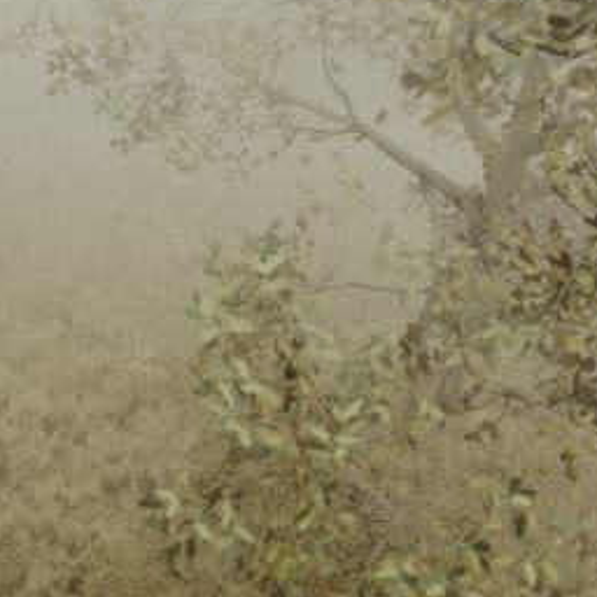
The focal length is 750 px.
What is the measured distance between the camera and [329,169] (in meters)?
21.5

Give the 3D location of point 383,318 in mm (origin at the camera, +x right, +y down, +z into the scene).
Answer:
(1523, 376, 13021)

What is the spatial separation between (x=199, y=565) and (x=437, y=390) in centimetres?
493

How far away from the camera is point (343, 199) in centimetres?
1902

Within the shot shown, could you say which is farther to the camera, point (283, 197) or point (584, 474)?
point (283, 197)

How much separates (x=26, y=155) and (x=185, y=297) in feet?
28.5

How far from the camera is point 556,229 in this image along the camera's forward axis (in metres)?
5.15

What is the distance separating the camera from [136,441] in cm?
886

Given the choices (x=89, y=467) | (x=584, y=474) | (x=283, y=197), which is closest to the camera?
(x=89, y=467)

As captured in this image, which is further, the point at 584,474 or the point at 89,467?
the point at 584,474

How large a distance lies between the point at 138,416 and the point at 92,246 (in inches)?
200

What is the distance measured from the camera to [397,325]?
42.1 ft

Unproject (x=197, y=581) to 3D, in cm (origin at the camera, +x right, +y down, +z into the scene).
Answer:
(-94, 269, 702)

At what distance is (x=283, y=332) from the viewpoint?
5.80m

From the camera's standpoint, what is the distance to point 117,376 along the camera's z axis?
9.40 metres

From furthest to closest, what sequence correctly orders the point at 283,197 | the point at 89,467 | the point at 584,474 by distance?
the point at 283,197 → the point at 584,474 → the point at 89,467

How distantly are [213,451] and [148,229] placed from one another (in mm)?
7431

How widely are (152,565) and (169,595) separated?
0.38 meters

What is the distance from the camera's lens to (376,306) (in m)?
12.9

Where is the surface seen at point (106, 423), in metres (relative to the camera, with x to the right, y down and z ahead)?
(-2.25, 1.49, 8.89)

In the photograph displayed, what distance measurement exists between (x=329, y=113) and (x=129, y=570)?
5.41 m

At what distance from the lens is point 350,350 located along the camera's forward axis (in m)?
11.3
